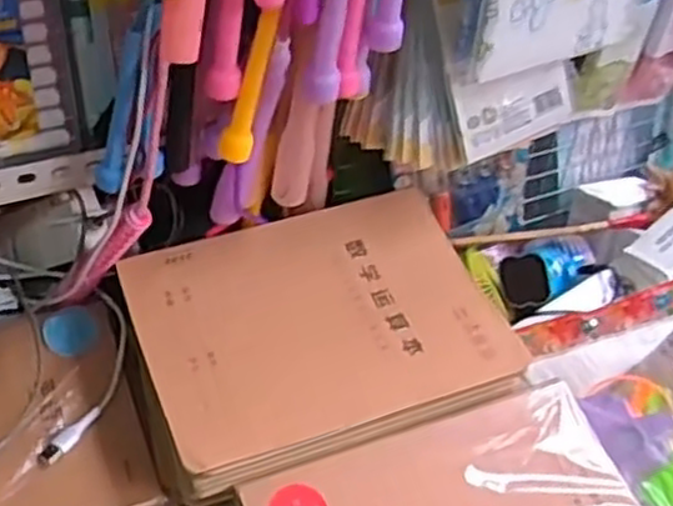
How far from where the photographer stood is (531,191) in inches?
35.81

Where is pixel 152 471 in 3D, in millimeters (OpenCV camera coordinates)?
(-134, 159, 620)

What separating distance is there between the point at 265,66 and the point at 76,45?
15.6 cm

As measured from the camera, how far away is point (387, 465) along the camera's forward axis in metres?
0.601

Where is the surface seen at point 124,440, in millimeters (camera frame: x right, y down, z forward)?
(-157, 139, 629)

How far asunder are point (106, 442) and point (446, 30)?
383mm

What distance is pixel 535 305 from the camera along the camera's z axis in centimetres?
78.7

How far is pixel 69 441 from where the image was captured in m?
0.618

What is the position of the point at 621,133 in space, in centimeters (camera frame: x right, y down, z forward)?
(27.7, -11.9, 89.9)

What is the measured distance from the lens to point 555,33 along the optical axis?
2.063 feet

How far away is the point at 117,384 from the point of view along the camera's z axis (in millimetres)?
656

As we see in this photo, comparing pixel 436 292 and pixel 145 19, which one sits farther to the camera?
pixel 436 292

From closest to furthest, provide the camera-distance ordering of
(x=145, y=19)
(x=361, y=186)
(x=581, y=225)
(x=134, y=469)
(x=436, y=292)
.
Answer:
(x=145, y=19)
(x=134, y=469)
(x=436, y=292)
(x=361, y=186)
(x=581, y=225)

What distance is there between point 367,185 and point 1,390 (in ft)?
1.143

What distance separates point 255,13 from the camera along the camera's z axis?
19.87 inches

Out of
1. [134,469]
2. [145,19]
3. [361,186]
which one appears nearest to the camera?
[145,19]

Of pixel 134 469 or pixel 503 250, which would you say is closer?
pixel 134 469

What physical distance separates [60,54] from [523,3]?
31.3 cm

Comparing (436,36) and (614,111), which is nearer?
(436,36)

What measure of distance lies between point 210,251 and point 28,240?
157mm

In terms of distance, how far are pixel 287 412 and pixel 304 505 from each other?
6.2cm

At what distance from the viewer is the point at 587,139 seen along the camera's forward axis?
87.0 centimetres

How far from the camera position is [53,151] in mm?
599
